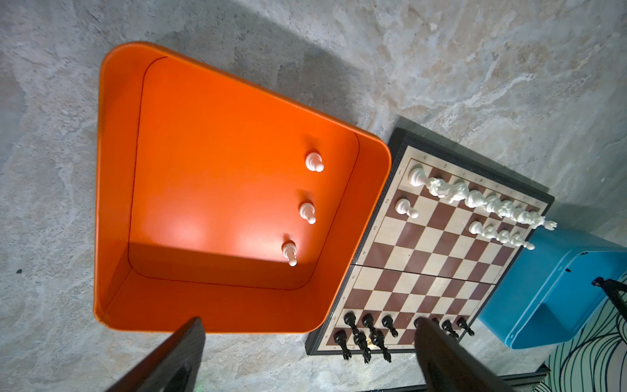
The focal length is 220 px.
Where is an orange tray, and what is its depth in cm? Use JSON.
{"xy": [205, 183], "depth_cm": 19.2}
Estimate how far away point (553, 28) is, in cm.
22.7
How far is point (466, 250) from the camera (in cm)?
30.1
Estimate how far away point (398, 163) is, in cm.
22.0
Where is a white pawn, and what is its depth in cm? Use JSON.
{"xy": [403, 206], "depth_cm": 23.3}
